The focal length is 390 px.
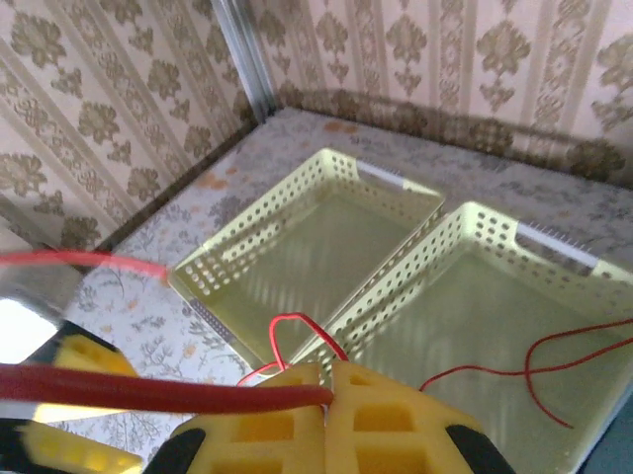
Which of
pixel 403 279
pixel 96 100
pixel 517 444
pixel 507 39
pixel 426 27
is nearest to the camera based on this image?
pixel 517 444

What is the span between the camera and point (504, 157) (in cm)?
60.1

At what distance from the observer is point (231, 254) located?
530 mm

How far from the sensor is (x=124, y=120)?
666 millimetres

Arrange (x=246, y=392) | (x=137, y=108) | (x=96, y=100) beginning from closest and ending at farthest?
(x=246, y=392) → (x=96, y=100) → (x=137, y=108)

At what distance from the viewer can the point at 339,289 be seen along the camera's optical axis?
49.6 cm

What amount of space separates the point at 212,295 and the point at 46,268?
0.37 meters

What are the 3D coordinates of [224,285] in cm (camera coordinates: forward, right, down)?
(53.7, -13.2, 6.8)

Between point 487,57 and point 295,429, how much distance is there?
57.6cm

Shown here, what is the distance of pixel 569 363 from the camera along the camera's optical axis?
1.229 ft

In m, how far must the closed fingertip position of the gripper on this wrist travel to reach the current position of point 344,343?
0.32

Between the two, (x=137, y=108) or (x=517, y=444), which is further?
(x=137, y=108)

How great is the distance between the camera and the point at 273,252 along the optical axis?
56.4 cm

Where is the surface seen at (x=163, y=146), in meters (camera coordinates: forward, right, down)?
(0.741, -0.300, -0.174)

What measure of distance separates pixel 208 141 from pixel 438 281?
57.4cm

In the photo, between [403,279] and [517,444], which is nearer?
[517,444]

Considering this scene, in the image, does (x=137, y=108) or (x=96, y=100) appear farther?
(x=137, y=108)

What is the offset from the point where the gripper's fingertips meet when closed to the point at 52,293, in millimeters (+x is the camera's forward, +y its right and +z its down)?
(65, -112, -12)

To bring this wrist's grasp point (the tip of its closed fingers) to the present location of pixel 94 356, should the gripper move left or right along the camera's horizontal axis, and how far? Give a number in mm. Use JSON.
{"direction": "left", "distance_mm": 136}

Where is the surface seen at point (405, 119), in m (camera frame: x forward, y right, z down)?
(0.678, 0.151, -0.206)

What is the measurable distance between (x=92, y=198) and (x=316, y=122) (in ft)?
1.43

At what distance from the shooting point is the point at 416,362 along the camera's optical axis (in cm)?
41.3

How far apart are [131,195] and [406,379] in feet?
1.95

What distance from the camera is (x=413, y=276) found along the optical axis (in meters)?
0.44

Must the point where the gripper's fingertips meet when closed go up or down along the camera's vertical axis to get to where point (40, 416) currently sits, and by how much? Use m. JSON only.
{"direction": "down", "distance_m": 0.068}

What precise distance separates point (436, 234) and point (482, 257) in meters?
0.09

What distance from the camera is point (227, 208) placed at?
2.154 feet
